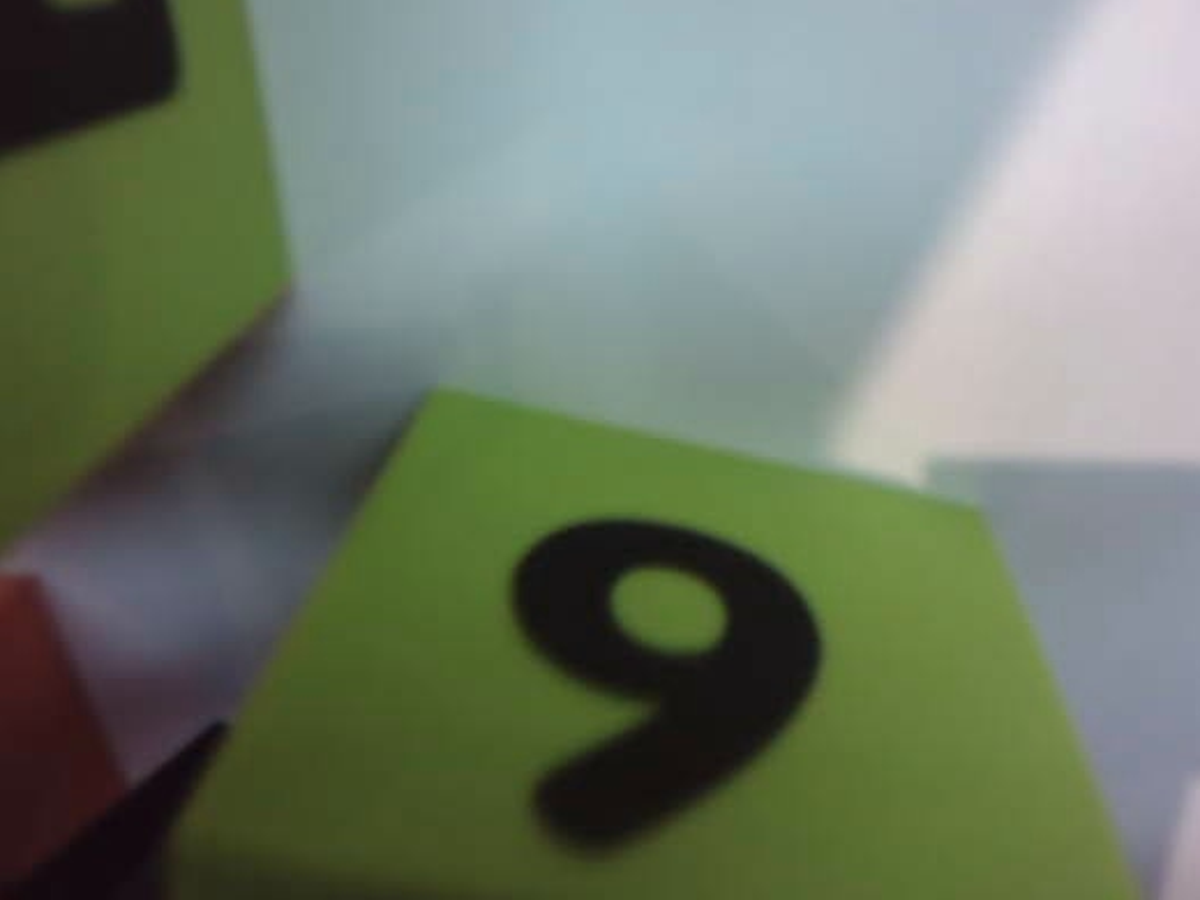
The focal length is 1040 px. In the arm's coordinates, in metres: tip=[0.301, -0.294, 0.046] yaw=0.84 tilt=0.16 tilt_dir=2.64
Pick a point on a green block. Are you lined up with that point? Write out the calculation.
Green block: at (458, 728)
Where the gripper would land: (594, 678)
Error right in the picture ≈ -0.003 m
Error up in the picture ≈ 0.028 m (measured in the arm's xy plane; from this camera angle, the point appears below the landing spot)
Picture right, in the arm's axes = (cos(yaw), sin(yaw)) = (cos(0.84), sin(0.84)) = (0.667, 0.745)
Picture up, in the arm's axes = (-sin(yaw), cos(yaw)) = (-0.745, 0.667)
Move = error right × picture right + error up × picture up = -0.003 × (0.667, 0.745) + 0.028 × (-0.745, 0.667) = (-0.023, 0.016) m
Target = tip + move = (0.301, -0.294) + (-0.023, 0.016) = (0.278, -0.278) m
Distance to move = √((-0.023)² + 0.016²) = 0.028 m
Lined up (within 0.02 m)? 0.028 ≥ 0.02, so no
